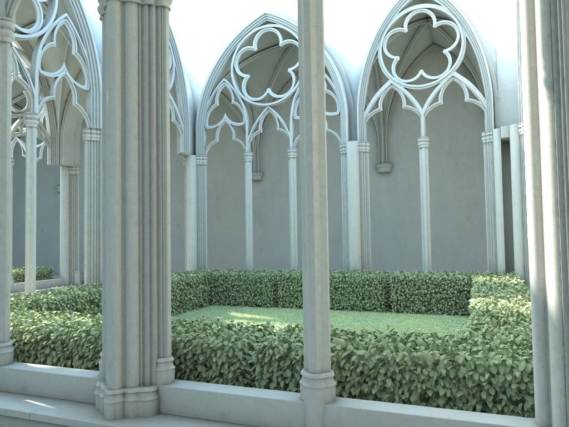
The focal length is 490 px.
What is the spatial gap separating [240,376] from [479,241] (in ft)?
40.9

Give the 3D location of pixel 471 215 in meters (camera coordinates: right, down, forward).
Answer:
(5.74, 0.06, 15.13)

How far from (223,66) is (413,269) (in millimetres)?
8483

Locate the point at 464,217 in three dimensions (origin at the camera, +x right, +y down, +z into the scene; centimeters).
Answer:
(555, 11, 1521)

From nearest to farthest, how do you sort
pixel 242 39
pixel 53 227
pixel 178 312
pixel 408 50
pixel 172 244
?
1. pixel 178 312
2. pixel 242 39
3. pixel 408 50
4. pixel 172 244
5. pixel 53 227

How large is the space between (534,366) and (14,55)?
8987mm

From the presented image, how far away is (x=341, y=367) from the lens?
13.1 feet

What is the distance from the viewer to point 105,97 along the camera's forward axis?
172 inches

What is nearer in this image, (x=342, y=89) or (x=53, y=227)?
(x=342, y=89)

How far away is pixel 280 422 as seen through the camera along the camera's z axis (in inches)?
146

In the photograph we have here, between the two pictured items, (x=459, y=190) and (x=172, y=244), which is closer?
(x=459, y=190)

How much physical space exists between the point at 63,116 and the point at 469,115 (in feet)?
41.0

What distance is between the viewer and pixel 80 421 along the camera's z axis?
3.96 meters

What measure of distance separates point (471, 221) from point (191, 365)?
12.6 m

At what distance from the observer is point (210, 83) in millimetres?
13801

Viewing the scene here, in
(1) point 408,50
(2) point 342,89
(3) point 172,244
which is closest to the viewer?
(2) point 342,89

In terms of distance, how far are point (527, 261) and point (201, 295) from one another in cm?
734

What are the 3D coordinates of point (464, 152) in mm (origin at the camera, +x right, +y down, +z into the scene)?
(5584, -1884, 15261)

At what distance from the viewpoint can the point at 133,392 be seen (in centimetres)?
402

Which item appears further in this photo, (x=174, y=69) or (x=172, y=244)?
(x=172, y=244)

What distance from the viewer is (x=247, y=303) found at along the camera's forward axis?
12088mm

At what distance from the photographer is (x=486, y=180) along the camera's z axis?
36.5 feet

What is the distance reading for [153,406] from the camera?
13.3ft
